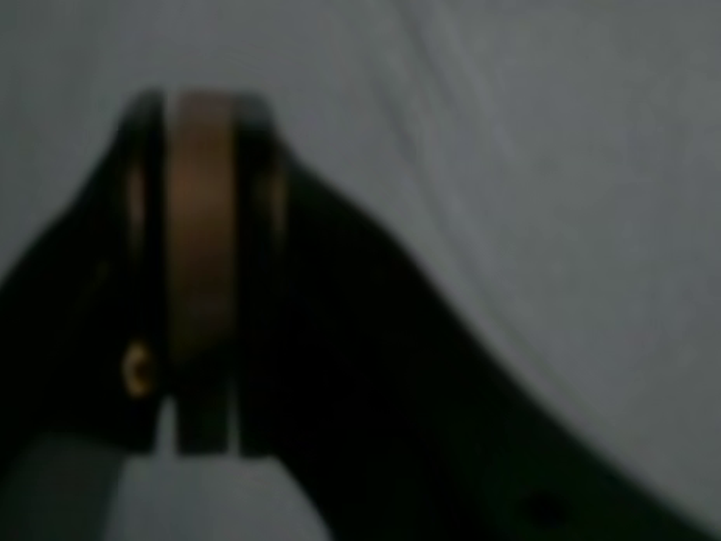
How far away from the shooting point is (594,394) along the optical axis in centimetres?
19.8

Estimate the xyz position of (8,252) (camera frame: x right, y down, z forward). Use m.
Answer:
(-0.077, -0.004, 0.177)

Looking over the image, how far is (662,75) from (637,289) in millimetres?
49

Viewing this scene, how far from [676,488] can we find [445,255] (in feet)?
0.23

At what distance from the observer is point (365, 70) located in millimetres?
192

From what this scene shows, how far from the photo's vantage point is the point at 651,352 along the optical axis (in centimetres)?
20.1

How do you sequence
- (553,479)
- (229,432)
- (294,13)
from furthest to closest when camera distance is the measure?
(294,13) → (229,432) → (553,479)

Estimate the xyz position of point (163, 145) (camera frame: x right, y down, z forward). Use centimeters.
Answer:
(-2.2, -1.4, 9.1)

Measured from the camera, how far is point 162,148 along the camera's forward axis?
0.298ft

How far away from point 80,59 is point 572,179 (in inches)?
4.47

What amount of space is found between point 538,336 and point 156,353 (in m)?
0.12

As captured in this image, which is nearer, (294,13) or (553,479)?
(553,479)

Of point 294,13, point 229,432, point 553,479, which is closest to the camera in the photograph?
point 553,479

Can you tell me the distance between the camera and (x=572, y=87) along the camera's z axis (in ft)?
0.66

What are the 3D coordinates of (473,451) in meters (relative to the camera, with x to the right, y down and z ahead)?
(0.008, 0.013, 0.064)

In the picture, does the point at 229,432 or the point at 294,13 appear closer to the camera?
the point at 229,432

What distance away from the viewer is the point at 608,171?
0.20 m

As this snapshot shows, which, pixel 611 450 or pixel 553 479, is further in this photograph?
pixel 611 450

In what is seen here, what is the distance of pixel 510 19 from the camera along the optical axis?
7.80 inches

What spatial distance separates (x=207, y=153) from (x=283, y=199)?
10mm

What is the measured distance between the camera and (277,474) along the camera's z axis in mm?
187

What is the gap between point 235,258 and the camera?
0.298 ft

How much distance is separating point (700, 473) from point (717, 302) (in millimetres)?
37
